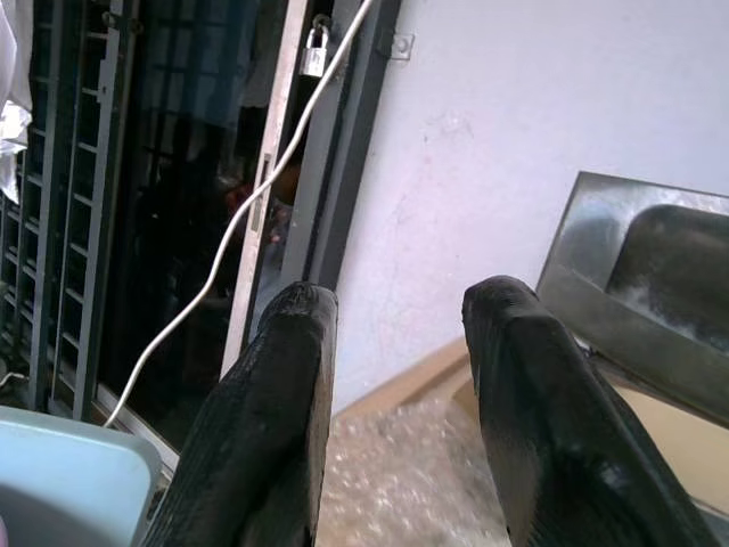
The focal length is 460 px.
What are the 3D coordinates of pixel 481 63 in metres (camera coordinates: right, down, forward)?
(0.163, -0.289, 0.660)

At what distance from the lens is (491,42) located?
645 millimetres

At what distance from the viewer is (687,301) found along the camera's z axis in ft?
1.24

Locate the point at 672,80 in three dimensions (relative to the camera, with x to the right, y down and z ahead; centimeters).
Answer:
(35.4, -21.5, 53.7)

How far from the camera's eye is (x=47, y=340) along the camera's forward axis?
1296 millimetres

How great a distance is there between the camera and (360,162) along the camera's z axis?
0.74m

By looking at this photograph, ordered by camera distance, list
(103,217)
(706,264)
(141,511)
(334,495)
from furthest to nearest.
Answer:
(103,217) > (141,511) > (706,264) > (334,495)

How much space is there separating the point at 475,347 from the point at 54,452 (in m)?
0.51

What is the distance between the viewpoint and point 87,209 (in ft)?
4.00

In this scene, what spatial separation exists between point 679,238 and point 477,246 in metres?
0.30

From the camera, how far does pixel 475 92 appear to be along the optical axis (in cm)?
67.0

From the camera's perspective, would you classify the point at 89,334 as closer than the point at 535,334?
No

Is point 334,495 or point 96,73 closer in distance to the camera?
point 334,495

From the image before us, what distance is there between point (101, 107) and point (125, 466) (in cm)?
96.4

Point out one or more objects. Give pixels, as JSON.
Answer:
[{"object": "white cable", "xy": [236, 219]}]

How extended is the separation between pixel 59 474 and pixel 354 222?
1.672 feet

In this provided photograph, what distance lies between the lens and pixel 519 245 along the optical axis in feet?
2.05

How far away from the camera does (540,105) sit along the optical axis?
2.042 ft
